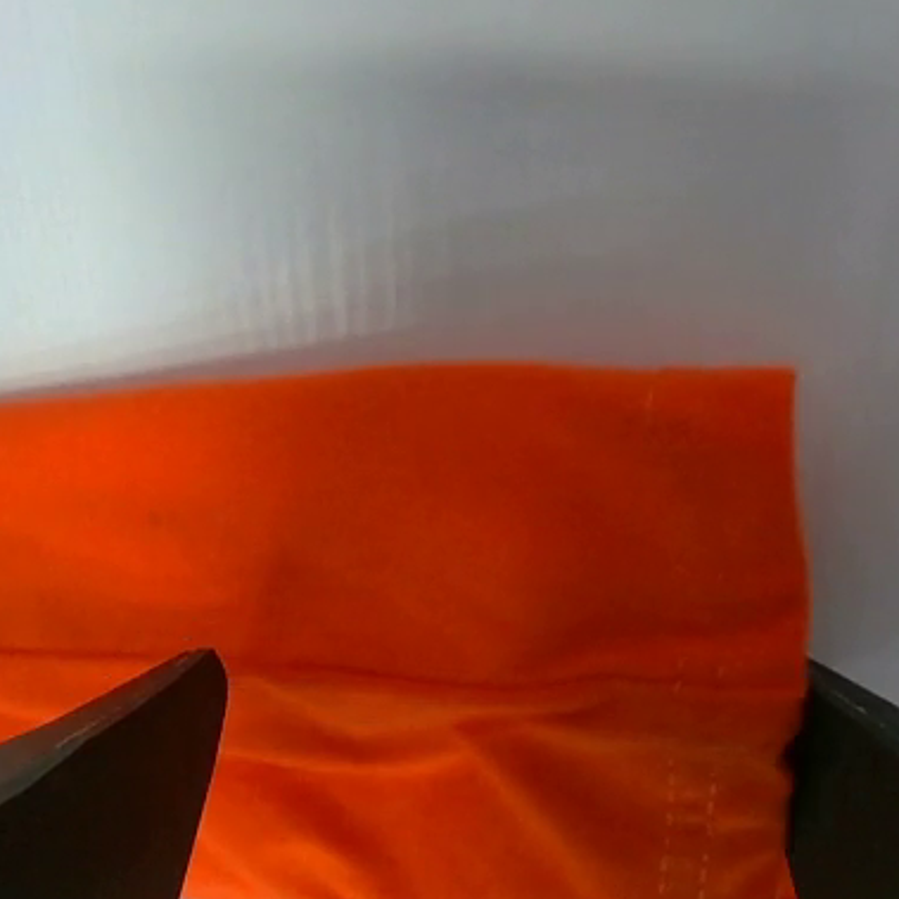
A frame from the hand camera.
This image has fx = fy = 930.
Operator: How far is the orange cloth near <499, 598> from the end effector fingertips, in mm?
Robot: Looks like 13 millimetres.
